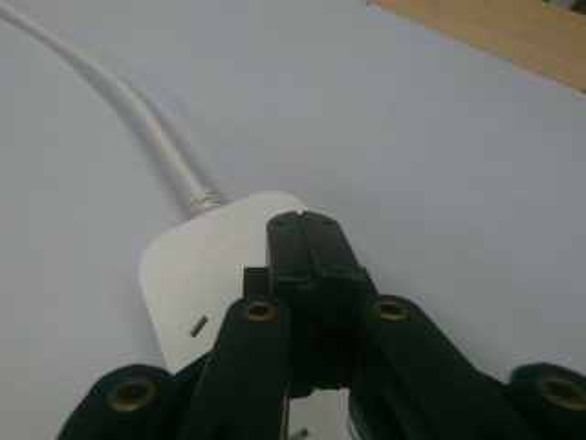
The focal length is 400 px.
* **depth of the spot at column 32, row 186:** 187 millimeters
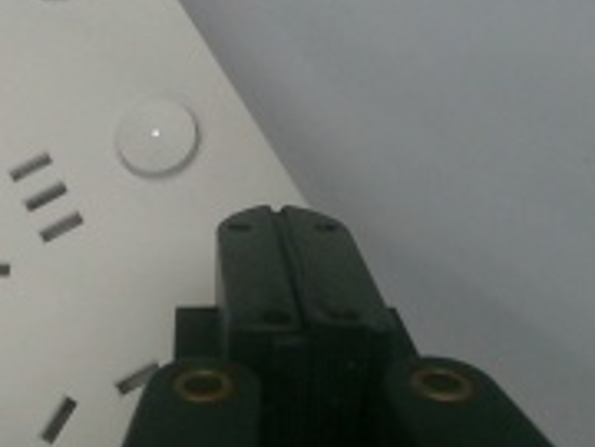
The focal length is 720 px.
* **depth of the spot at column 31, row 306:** 113 millimeters
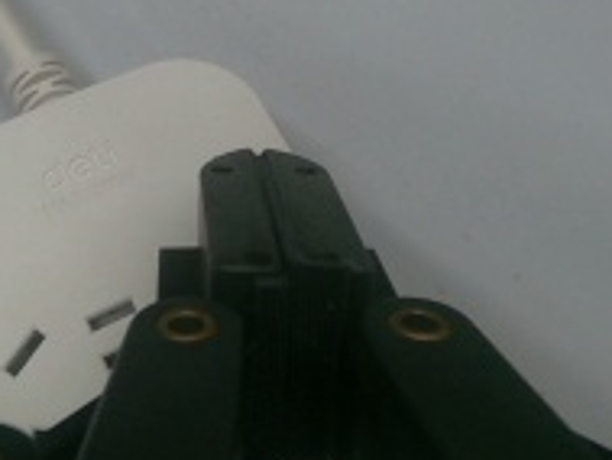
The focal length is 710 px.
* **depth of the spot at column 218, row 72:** 123 millimeters
